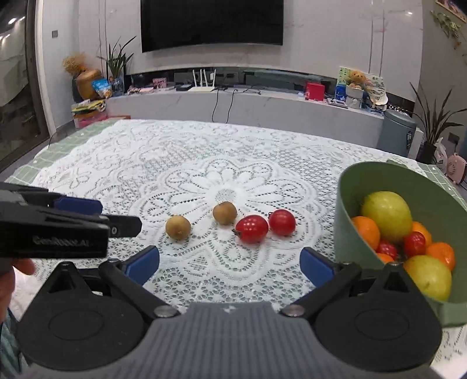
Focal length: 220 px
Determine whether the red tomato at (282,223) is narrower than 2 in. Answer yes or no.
Yes.

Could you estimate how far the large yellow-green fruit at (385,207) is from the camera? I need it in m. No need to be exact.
0.19 m.

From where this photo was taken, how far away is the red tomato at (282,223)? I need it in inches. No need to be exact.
9 in.

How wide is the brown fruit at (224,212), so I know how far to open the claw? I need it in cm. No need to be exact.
3 cm.

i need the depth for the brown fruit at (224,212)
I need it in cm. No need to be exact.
24 cm.

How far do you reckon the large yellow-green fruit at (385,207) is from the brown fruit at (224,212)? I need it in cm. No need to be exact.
18 cm.

